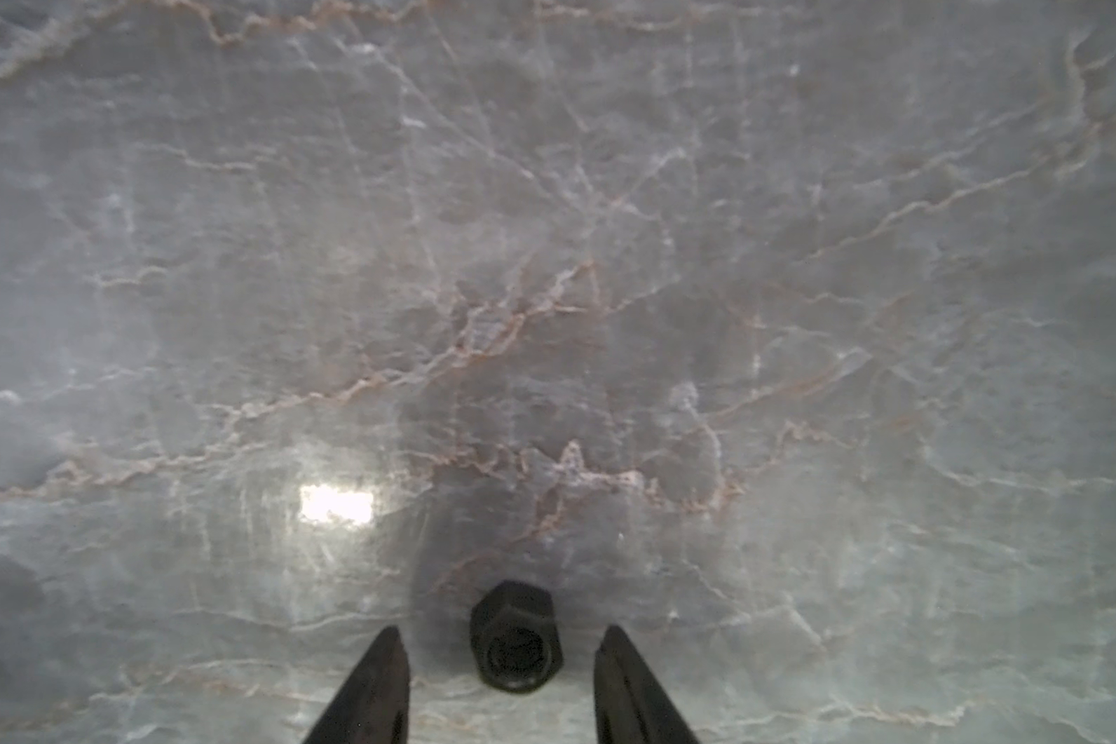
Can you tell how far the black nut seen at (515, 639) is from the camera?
9.7 centimetres

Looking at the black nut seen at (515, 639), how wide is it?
1.7 centimetres

